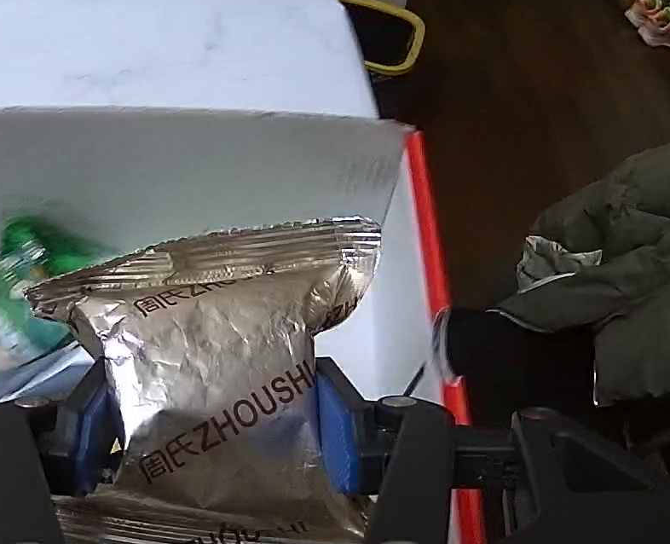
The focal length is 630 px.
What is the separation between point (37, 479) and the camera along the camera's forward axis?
2.77 inches

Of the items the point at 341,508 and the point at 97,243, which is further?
the point at 97,243

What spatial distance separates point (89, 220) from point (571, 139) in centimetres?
154.1

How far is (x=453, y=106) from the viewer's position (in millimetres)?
1607

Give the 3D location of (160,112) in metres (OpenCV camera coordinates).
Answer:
(-0.076, -0.070, 0.267)

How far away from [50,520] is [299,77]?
426 mm

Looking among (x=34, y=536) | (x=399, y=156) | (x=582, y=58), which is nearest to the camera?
(x=34, y=536)

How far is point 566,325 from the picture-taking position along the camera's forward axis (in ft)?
2.222

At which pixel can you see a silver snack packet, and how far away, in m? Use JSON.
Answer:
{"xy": [222, 333], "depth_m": 0.133}

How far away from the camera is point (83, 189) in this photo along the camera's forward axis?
0.983ft

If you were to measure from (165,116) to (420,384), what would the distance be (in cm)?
15.8

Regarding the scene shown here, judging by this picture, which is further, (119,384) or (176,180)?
(176,180)

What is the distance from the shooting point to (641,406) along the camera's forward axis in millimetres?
661

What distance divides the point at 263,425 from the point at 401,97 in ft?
5.086

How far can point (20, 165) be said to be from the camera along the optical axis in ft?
0.923

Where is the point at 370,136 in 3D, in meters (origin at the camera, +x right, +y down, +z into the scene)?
(0.017, -0.061, 0.286)

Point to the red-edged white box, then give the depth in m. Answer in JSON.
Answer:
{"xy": [426, 205], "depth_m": 0.262}

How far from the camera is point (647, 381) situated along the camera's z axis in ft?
1.888

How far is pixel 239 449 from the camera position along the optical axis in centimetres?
12.4
